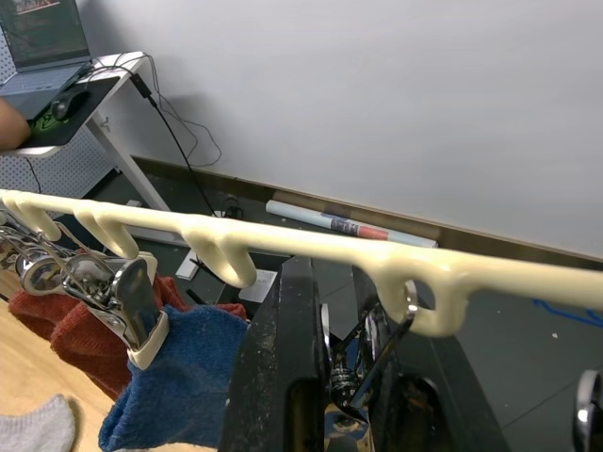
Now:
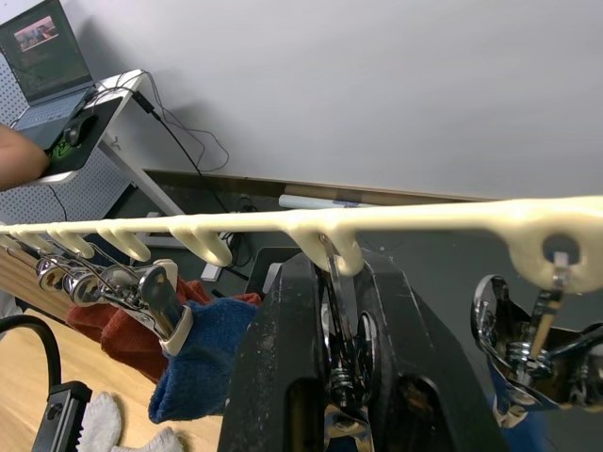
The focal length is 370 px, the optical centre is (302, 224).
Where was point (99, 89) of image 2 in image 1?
[95, 66]
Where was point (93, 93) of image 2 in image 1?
[89, 69]
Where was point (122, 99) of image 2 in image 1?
[119, 79]
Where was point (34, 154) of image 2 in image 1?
[15, 123]
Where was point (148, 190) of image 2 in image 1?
[132, 177]
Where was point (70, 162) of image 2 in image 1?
[53, 136]
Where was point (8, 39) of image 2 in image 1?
out of view
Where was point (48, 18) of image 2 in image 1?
out of view
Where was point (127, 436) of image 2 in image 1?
[80, 448]
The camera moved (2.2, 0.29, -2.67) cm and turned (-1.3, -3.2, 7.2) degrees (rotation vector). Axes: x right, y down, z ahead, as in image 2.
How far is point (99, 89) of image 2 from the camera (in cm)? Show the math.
Same point in image 1: (95, 66)
Lens distortion: small
Without the rotation = (95, 66) rotated by (1.3, 3.2, -7.2) degrees = (102, 86)
Shift in x = 102 - 99 = 3 px, too small to triangulate
Estimated depth ≈ 106.5 cm
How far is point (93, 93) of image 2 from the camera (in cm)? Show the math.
Same point in image 1: (89, 69)
Lens distortion: small
Without the rotation = (89, 69) rotated by (1.3, 3.2, -7.2) degrees = (96, 90)
Shift in x = 96 - 93 = 3 px, too small to triangulate
Estimated depth ≈ 106.8 cm
